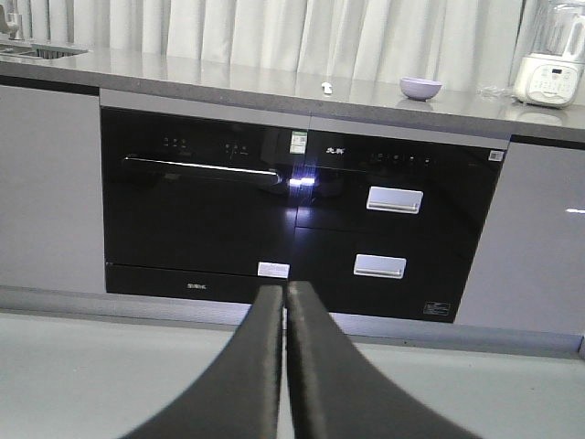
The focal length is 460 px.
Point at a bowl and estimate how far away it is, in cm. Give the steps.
Pixel: (421, 87)
Edges: (401, 87), (438, 92)
Size in pixels = √((438 − 401)² + (92 − 87)²) = 37 px
Actual size ≈ 11.2 cm
Depth = focal length × actual size ÷ size in pixels = 460 × 11.2 ÷ 37 = 139.2 cm
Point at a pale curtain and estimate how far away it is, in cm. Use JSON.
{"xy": [273, 28], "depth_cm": 178.8}
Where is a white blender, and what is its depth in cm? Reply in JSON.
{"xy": [548, 63], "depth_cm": 160.4}
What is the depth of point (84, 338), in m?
1.445
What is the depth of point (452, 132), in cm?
131.1
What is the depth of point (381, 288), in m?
1.523
